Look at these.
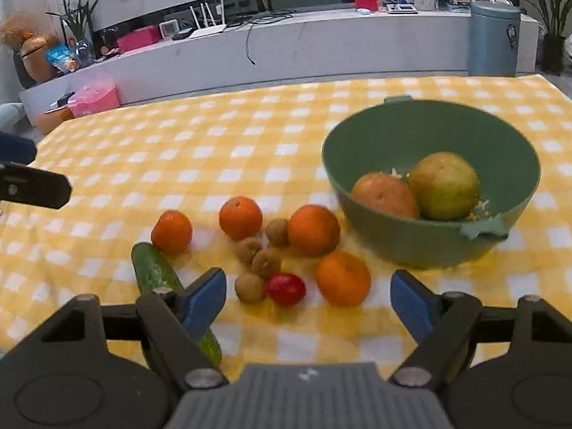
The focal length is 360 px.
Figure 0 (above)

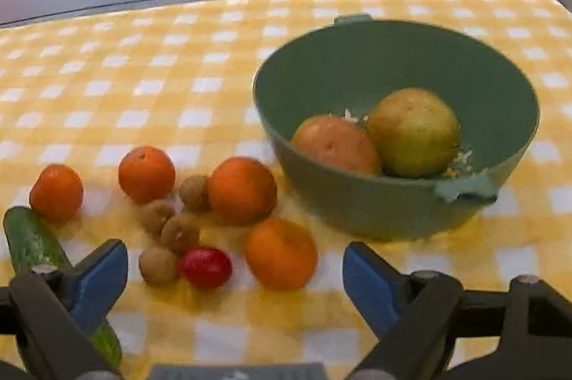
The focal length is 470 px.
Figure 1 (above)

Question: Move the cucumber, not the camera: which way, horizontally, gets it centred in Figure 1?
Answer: right

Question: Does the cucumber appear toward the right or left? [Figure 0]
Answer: left

